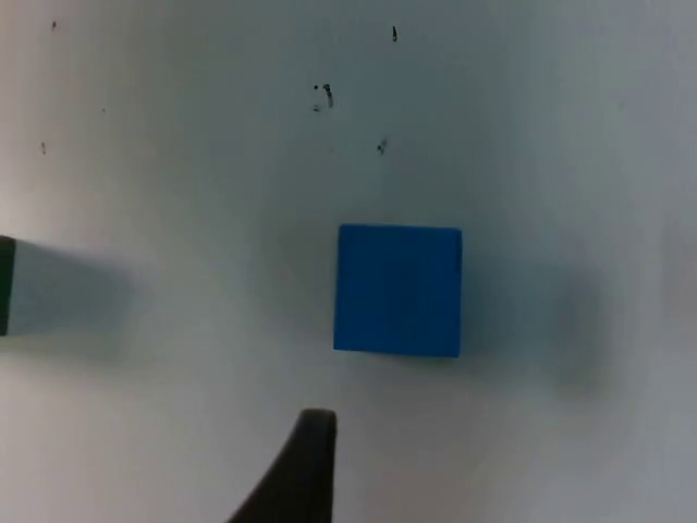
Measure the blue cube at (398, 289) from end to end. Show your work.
Physical span ≈ 5.1 cm
Edges: (396, 354), (401, 226)
Span in the image = √((401 − 396)² + (354 − 226)²) = 128 px
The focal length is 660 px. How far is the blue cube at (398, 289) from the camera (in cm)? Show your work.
Depth = focal length × physical span ÷ span in the image = 660 × 5.1 ÷ 128 = 26.3 cm
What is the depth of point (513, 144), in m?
0.31
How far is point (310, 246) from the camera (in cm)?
31.7
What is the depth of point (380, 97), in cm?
32.1
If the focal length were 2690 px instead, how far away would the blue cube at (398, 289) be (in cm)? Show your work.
Depth = focal length × physical span ÷ span in the image = 2690 × 5.1 ÷ 128 = 107.2 cm
